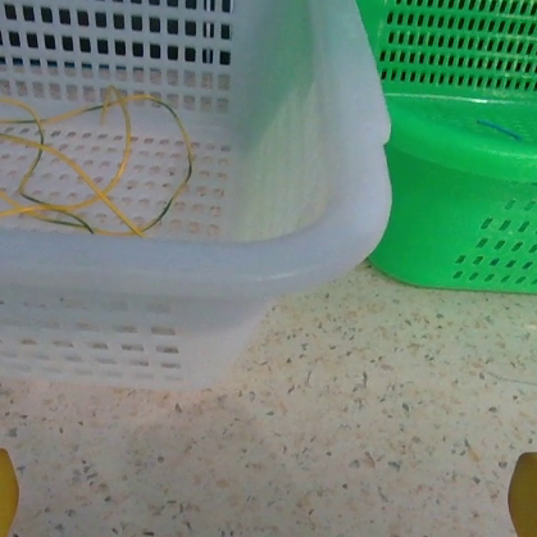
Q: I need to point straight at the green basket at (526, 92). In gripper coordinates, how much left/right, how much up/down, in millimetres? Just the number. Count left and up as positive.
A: -197, 40
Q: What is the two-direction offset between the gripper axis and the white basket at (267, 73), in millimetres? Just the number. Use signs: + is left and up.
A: -2, 58
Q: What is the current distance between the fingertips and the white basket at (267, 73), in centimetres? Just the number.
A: 24.1
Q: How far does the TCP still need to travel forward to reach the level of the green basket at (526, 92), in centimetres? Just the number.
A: 33.7
